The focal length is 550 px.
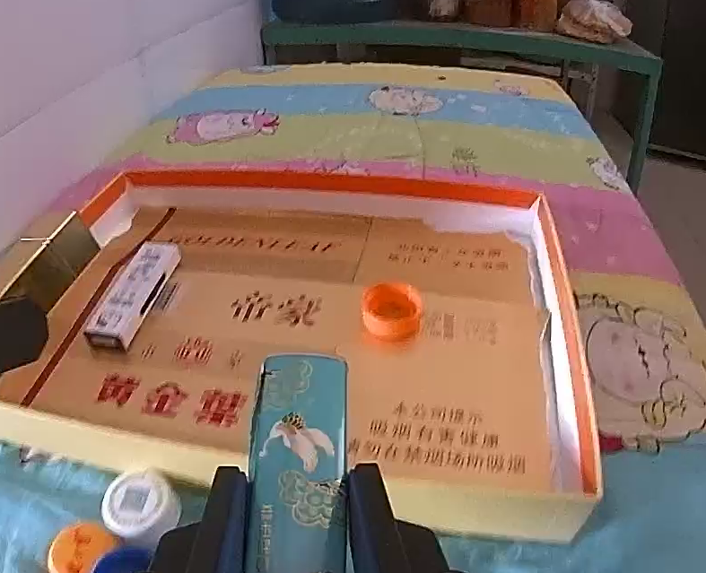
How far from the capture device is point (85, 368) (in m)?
0.26

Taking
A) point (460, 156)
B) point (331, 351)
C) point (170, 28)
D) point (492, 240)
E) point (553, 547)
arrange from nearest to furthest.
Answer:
point (553, 547)
point (331, 351)
point (492, 240)
point (460, 156)
point (170, 28)

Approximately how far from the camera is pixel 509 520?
0.18 meters

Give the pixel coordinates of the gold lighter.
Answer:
(56, 264)

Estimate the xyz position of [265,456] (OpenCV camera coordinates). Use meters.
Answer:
(-0.019, 0.038, 0.118)

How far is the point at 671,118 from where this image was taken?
1.79m

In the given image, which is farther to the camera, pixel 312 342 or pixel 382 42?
pixel 382 42

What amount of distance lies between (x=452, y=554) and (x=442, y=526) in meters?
0.01

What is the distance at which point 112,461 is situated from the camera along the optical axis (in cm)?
20.4

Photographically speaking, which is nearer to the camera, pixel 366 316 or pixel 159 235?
pixel 366 316

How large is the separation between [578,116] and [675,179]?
1470 mm

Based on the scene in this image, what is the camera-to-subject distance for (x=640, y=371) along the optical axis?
261mm

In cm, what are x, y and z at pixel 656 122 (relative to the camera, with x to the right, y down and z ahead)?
(116.3, -64.5, 181.1)

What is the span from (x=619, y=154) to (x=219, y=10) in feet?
5.34

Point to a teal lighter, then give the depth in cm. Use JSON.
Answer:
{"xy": [297, 474], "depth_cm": 11.6}

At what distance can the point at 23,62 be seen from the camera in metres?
0.38

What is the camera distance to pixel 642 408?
240 millimetres

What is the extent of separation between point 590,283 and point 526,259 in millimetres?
45

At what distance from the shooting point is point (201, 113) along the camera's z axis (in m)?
0.59
